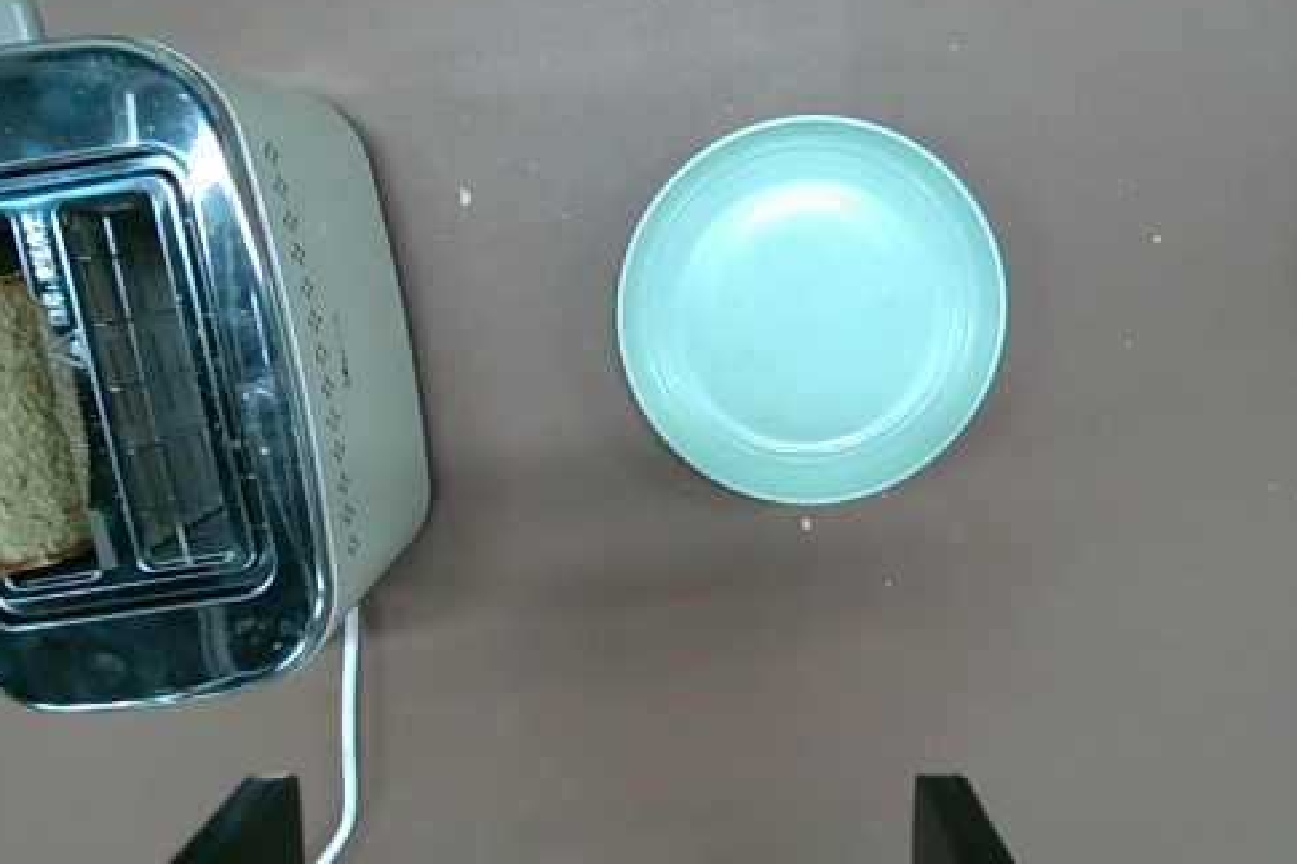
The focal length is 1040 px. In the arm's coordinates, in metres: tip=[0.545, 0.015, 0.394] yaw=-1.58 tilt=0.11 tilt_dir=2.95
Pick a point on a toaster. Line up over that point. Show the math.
Toaster: at (183, 207)
Going straight down, the gripper lands at: (671, 377)
Gap right in the image ≈ -0.166 m
Gap up in the image ≈ 0.093 m
Image right, in the arm's axes = (cos(yaw), sin(yaw)) = (cos(-1.58), sin(-1.58)) = (-0.009, -1.000)
Image up, in the arm's axes = (-sin(yaw), cos(yaw)) = (1.000, -0.009)
Move = gap right × image right + gap up × image up = -0.166 × (-0.009, -1.000) + 0.093 × (1.000, -0.009) = (0.094, 0.165) m
New position = tip + move = (0.545, 0.015) + (0.094, 0.165) = (0.639, 0.180) m
Length of the move = √(0.094² + 0.165²) = 0.190 m
Already lined up (within 0.02 m)? 0.190 ≥ 0.02, so no
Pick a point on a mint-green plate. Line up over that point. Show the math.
Mint-green plate: at (814, 287)
Going straight down, the gripper lands at: (671, 377)
Gap right in the image ≈ 0.076 m
Gap up in the image ≈ 0.046 m
Image right, in the arm's axes = (cos(yaw), sin(yaw)) = (cos(-1.58), sin(-1.58)) = (-0.009, -1.000)
Image up, in the arm's axes = (-sin(yaw), cos(yaw)) = (1.000, -0.009)
Move = gap right × image right + gap up × image up = 0.076 × (-0.009, -1.000) + 0.046 × (1.000, -0.009) = (0.045, -0.076) m
New position = tip + move = (0.545, 0.015) + (0.045, -0.076) = (0.590, -0.061) m
Length of the move = √(0.045² + (-0.076)²) = 0.088 m
Already lined up (within 0.02 m)? 0.088 ≥ 0.02, so no
